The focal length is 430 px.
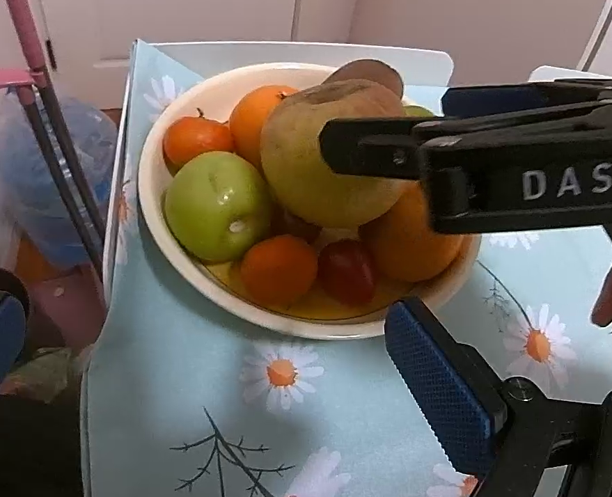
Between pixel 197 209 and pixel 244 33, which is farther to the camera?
pixel 244 33

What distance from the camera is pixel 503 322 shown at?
24.3cm

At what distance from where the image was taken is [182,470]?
16.5cm

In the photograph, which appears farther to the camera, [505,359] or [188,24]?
[188,24]

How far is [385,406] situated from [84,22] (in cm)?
119.7

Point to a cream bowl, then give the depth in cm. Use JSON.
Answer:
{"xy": [154, 193], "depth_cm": 19.7}

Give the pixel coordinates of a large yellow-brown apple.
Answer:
[315, 166]

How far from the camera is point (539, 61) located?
0.536 metres

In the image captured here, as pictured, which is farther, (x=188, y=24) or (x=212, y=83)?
(x=188, y=24)

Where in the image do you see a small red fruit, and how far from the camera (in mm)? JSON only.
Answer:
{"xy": [346, 270], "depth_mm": 206}

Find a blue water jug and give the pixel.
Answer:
(30,183)

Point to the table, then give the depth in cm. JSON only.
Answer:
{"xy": [280, 444], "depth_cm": 18.2}

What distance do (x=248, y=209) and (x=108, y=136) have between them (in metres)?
0.638

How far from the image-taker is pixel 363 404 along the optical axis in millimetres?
201

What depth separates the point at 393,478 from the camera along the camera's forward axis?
0.599 ft

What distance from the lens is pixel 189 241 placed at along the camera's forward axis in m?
0.192

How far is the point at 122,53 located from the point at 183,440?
1.201 metres

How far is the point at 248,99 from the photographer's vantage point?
0.228 metres

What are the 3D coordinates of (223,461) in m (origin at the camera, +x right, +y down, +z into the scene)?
(-0.031, 0.096, 0.172)

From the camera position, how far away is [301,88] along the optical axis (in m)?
0.282

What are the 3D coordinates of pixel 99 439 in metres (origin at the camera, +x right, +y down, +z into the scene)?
(-0.080, 0.084, 0.152)

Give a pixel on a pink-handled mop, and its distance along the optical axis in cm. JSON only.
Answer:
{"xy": [22, 26], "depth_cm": 28.6}

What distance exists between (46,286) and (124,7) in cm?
76.5
